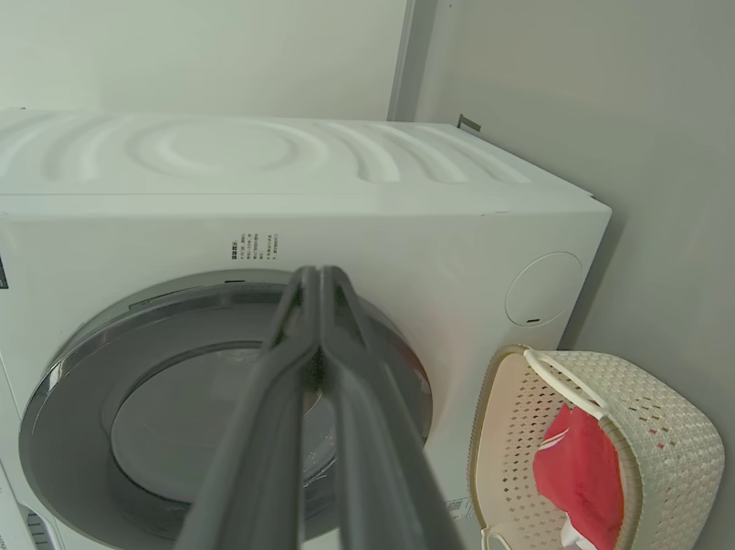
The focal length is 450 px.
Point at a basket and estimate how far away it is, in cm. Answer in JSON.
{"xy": [662, 432], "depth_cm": 39.6}
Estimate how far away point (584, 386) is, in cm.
44.0
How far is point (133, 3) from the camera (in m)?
0.840
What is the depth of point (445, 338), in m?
0.527
